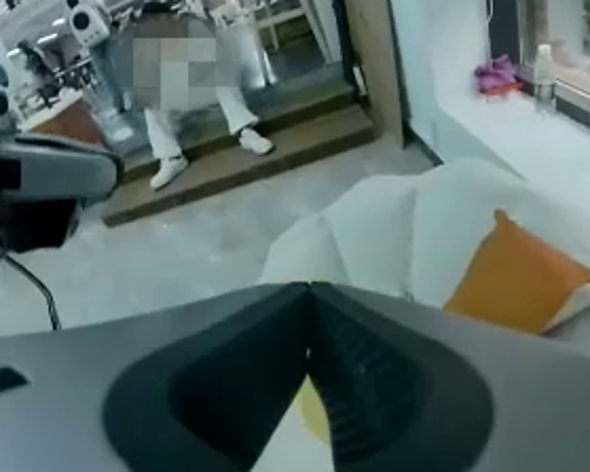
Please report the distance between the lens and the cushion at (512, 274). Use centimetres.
48.5 centimetres.

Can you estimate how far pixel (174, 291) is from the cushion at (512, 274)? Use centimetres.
Looks like 143.3 centimetres.

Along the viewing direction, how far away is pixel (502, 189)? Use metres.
About 0.578 metres.

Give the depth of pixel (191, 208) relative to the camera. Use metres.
Pixel (191, 208) sits about 1.924 metres away.

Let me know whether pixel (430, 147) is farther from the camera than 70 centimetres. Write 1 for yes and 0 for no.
1

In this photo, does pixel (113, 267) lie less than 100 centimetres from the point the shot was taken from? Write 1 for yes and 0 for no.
0

